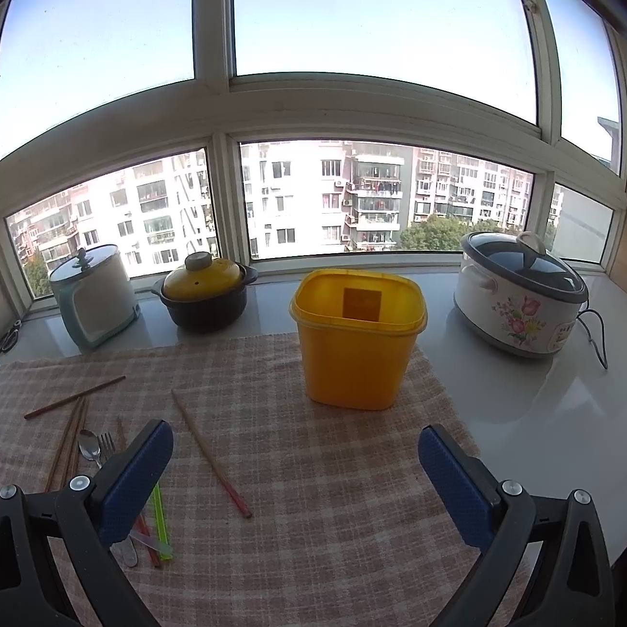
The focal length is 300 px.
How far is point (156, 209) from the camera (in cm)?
57.6
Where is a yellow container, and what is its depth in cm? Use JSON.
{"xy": [356, 343], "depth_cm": 28.7}
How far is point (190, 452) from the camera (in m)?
0.321
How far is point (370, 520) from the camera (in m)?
0.247
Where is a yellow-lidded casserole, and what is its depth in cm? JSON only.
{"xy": [206, 292], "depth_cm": 46.2}
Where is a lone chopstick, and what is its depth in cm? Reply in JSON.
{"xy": [210, 456], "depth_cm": 31.2}
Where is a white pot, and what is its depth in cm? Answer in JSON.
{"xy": [95, 297], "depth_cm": 45.1}
